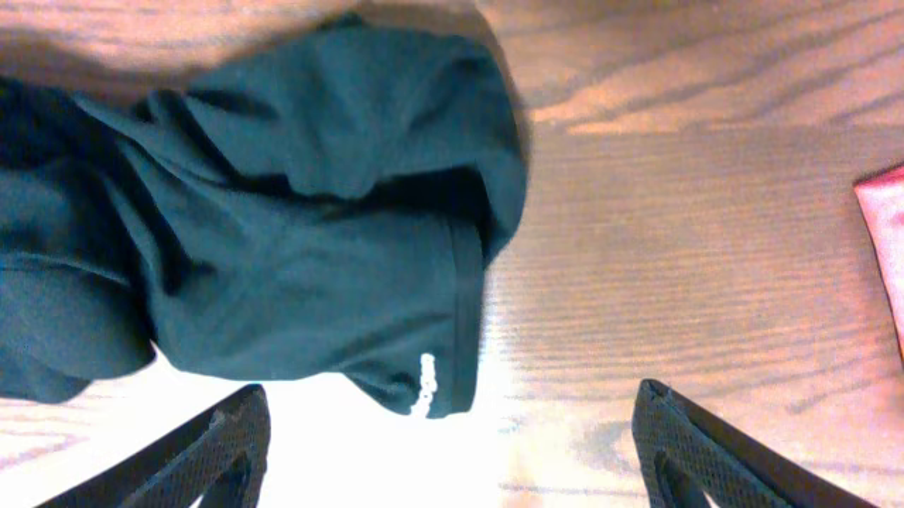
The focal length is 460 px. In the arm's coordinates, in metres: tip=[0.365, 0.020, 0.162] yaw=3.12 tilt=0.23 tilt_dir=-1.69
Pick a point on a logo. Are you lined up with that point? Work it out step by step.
Logo: at (428, 361)
Spot straight below the gripper: (443, 263)
Error right in the picture ≈ -0.008 m
Error up in the picture ≈ -0.060 m
Picture right, in the arm's axes = (cos(yaw), sin(yaw)) = (cos(3.12), sin(3.12)) = (-1.000, 0.022)
Picture up, in the arm's axes = (-sin(yaw), cos(yaw)) = (-0.022, -1.000)
Move = error right × picture right + error up × picture up = -0.008 × (-1.000, 0.022) + (-0.060) × (-0.022, -1.000) = (0.009, 0.060) m
Target = tip + move = (0.365, 0.020) + (0.009, 0.060) = (0.374, 0.080) m
Distance to move = √(0.009² + 0.060²) = 0.061 m
Lined up (within 0.02 m)? 0.061 ≥ 0.02, so no
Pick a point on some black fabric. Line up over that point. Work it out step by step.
Black fabric: at (262, 223)
Spot straight below the gripper: (443, 263)
Error right in the picture ≈ -0.093 m
Error up in the picture ≈ 0.020 m
Picture right, in the arm's axes = (cos(yaw), sin(yaw)) = (cos(3.12), sin(3.12)) = (-1.000, 0.022)
Picture up, in the arm's axes = (-sin(yaw), cos(yaw)) = (-0.022, -1.000)
Move = error right × picture right + error up × picture up = -0.093 × (-1.000, 0.022) + 0.020 × (-0.022, -1.000) = (0.093, -0.022) m
Target = tip + move = (0.365, 0.020) + (0.093, -0.022) = (0.458, -0.002) m
Distance to move = √(0.093² + (-0.022)²) = 0.096 m
Lined up to begin with (within 0.02 m)? 0.096 ≥ 0.02, so no
